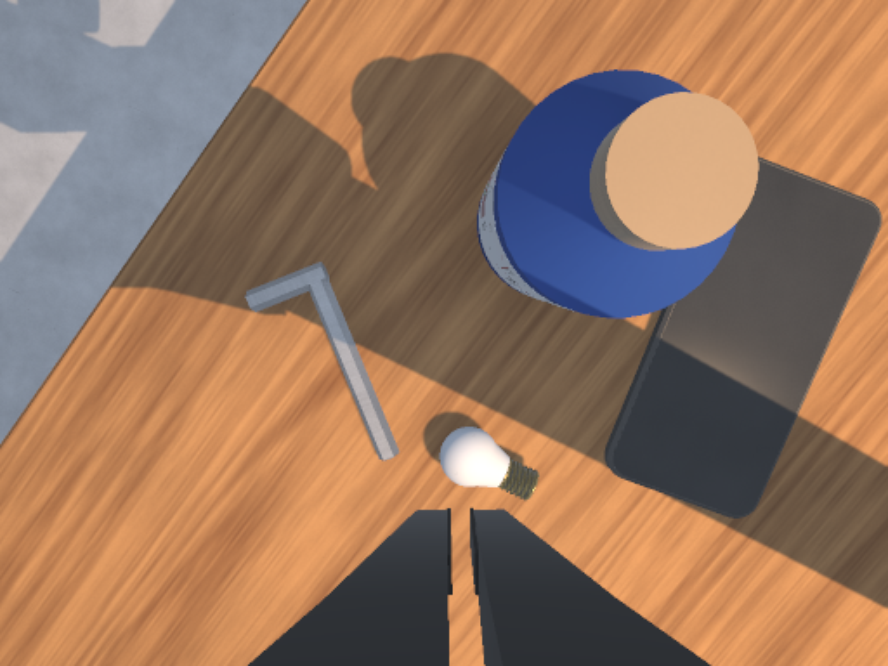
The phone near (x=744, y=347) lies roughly 17.5 centimeters from the fingertips.
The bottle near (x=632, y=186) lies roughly 8.0 centimeters from the fingertips.
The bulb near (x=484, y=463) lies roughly 11.0 centimeters from the fingertips.
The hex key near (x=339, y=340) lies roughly 13.3 centimeters from the fingertips.
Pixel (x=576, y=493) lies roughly 14.8 centimeters from the fingertips.
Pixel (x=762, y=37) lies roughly 23.6 centimeters from the fingertips.
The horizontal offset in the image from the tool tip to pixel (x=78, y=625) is 17.0 centimeters to the left.
